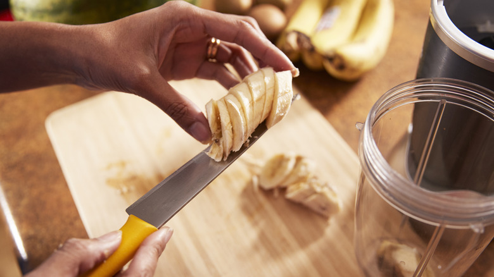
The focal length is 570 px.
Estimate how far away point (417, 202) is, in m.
0.354
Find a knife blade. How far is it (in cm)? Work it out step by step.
Pixel: (183, 184)
Endpoints: (137, 216), (266, 128)
Apparent size = √((266 − 137)² + (216 − 128)²) = 156 px
Real size ≈ 11.5 cm
Depth = focal length × real size ÷ apparent size = 570 × 11.5 ÷ 156 = 42.0 cm
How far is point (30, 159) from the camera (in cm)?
55.6
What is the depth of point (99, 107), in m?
0.564
